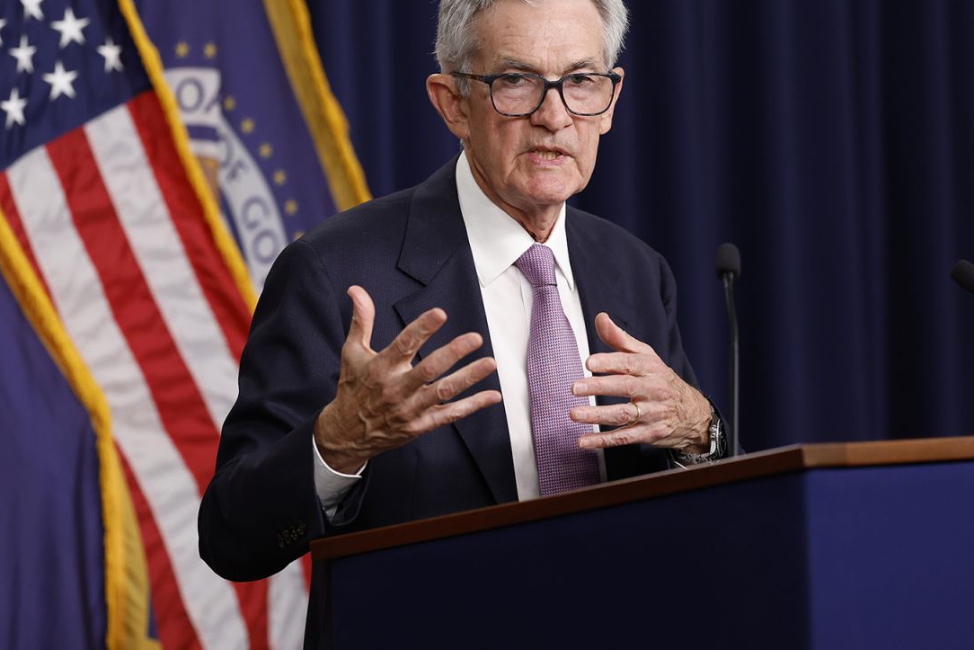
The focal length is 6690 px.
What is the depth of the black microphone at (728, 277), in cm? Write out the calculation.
Opposite edges: (733, 243), (733, 455)
Real size across the line of sight ≈ 20.1 cm
Apparent size = 455 - 243 = 212 px
Depth = focal length · real size / apparent size = 6690 · 20.1 / 212 = 634.3 cm
